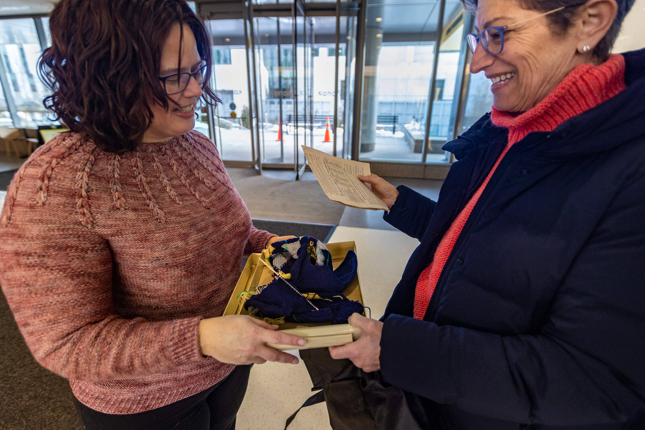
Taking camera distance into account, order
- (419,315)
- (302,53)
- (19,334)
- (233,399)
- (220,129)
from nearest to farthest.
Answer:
(419,315)
(233,399)
(19,334)
(302,53)
(220,129)

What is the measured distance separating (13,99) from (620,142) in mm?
11385

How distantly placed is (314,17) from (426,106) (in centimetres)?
255

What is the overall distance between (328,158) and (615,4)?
775 millimetres

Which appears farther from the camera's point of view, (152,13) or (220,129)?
(220,129)

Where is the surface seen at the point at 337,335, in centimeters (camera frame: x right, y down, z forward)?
(3, 25, 67)

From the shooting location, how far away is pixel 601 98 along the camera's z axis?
2.04 ft

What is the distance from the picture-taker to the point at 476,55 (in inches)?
31.0

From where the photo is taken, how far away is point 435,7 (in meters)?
5.28

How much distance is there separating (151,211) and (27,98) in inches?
404

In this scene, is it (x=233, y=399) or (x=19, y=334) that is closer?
(x=233, y=399)

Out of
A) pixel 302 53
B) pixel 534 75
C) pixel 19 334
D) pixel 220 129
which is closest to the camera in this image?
pixel 534 75

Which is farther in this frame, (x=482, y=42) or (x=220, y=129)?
(x=220, y=129)

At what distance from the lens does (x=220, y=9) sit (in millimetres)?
5894

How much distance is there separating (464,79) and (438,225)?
560 centimetres

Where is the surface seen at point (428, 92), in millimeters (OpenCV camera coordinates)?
(1888, -2185, 5689)

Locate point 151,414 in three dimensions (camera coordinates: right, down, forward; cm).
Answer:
(-46, 54, 86)

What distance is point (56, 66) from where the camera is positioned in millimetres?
740

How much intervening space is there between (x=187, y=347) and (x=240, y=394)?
1.82ft

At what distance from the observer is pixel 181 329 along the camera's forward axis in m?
0.71

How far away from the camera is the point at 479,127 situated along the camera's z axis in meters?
0.94

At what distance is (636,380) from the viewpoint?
54 centimetres

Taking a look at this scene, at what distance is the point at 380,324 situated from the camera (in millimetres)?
719
